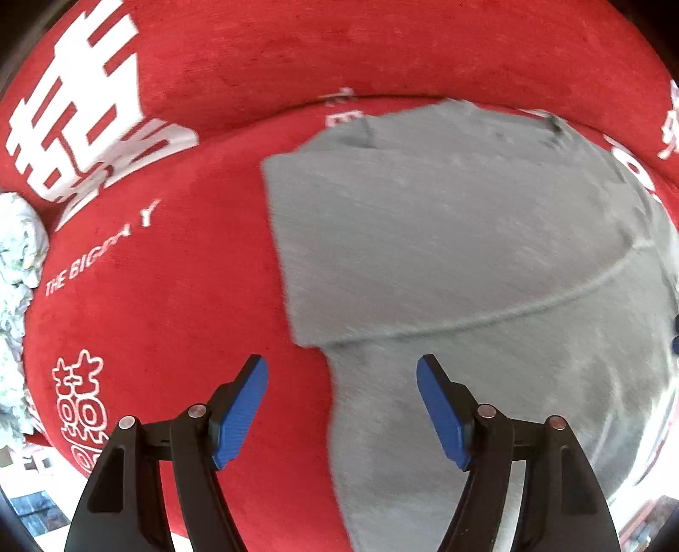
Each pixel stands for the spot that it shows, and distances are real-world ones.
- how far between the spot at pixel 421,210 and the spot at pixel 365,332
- 0.095 m.
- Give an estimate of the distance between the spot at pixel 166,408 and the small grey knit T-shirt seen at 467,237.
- 0.276 m.
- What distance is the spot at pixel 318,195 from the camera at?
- 0.186 m.
